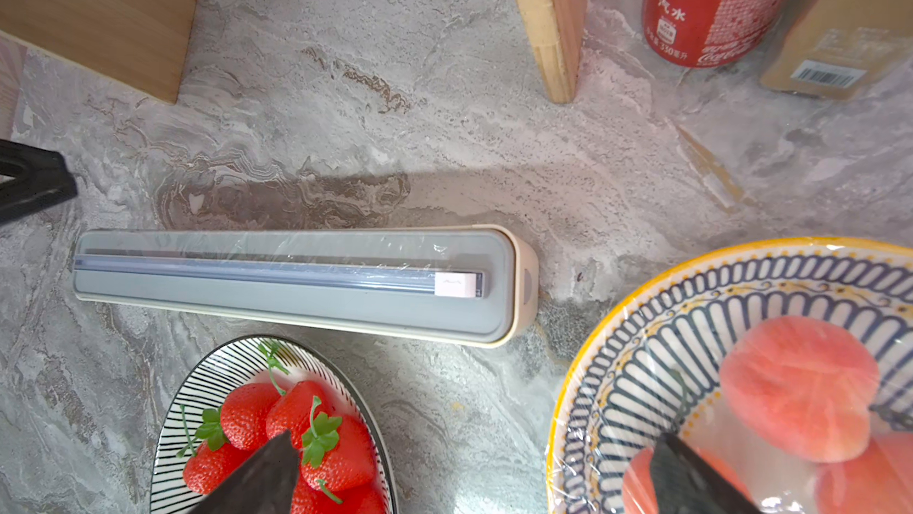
The remaining forward travel before the fingers are even with the plastic wrap at (806,353) is 4.3 cm.
Seen from the wrist camera, the plastic wrap at (806,353) is offset from the fingertips by 12.3 cm to the right.
